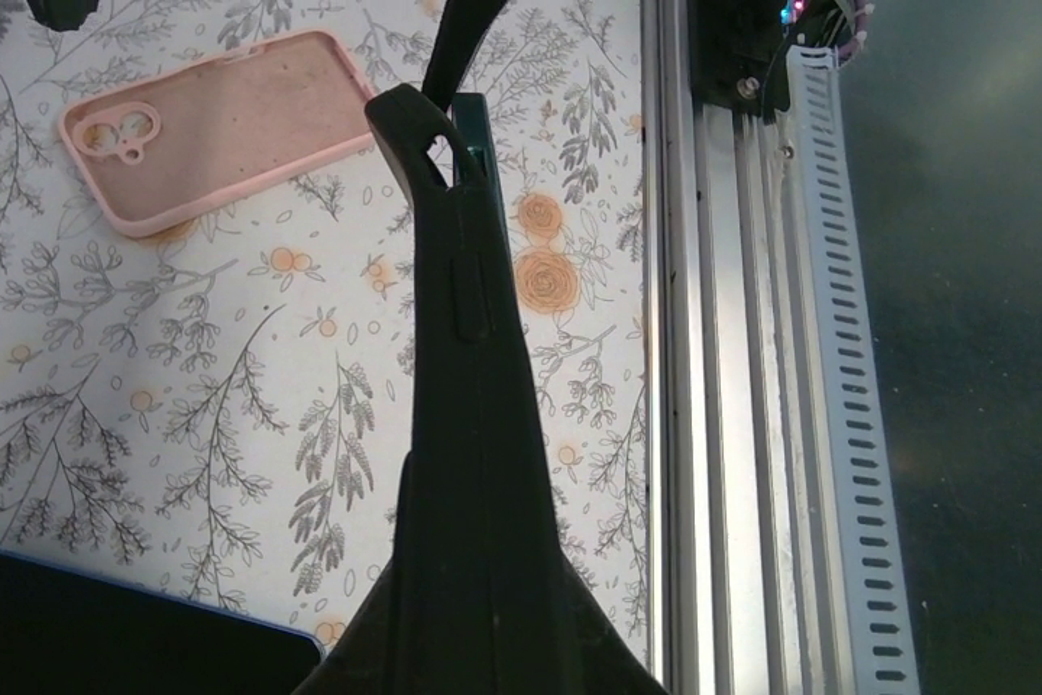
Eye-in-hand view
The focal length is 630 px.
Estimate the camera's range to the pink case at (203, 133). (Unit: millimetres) About 320 millimetres.
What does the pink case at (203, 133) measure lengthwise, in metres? About 0.154 metres.
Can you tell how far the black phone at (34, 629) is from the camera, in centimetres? About 23.7 centimetres.
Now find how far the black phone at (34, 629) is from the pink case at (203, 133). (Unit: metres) About 0.234 metres.
